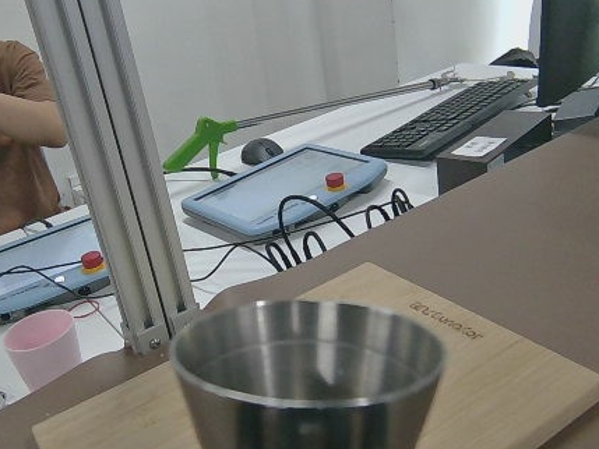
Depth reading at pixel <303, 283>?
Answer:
63.1 cm
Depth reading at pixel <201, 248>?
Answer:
94.5 cm
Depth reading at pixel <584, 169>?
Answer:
78.3 cm
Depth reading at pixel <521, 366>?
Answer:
46.4 cm
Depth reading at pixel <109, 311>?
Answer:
84.8 cm
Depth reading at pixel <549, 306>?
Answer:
55.2 cm
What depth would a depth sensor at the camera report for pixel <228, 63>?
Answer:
275.4 cm
